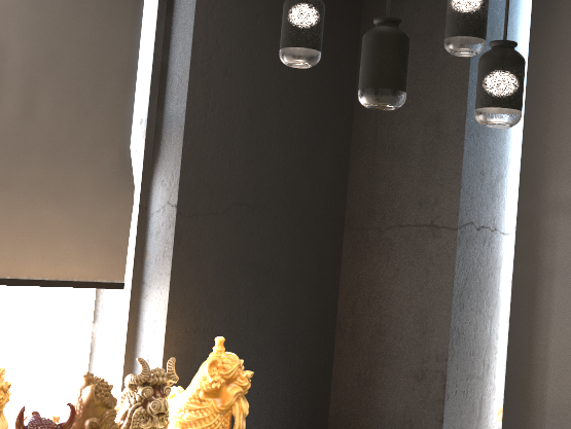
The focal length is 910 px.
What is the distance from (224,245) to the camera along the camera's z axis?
417 cm

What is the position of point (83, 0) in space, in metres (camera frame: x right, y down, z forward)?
(-0.87, -0.92, 3.83)

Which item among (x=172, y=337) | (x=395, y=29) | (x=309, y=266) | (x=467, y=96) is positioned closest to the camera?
(x=395, y=29)

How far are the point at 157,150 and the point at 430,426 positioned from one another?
5.83ft

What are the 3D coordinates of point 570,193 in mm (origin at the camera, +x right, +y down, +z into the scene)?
(1318, -99, 4363)

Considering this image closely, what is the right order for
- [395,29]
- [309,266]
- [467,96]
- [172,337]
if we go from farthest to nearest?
[309,266], [467,96], [172,337], [395,29]

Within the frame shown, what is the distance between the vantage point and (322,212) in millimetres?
4625

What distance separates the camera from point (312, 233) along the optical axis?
15.0 ft

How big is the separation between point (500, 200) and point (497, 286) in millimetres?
417

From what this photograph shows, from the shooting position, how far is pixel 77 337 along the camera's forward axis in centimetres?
425

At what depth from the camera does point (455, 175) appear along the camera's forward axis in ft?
14.1

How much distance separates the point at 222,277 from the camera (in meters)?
4.17

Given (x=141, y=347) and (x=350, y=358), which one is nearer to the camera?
(x=141, y=347)

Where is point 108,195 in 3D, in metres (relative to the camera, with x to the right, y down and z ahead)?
(-0.78, -0.08, 3.95)

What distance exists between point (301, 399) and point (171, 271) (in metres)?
1.08

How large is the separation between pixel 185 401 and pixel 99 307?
0.89 meters

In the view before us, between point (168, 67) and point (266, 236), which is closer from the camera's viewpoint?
point (168, 67)

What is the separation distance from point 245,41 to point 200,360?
148 centimetres

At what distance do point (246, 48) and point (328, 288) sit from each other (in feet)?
4.27

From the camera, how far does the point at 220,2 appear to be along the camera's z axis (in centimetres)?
408

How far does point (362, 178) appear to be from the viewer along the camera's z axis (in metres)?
4.68

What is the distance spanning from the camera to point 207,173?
13.4 feet

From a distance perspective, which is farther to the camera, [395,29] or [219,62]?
[219,62]
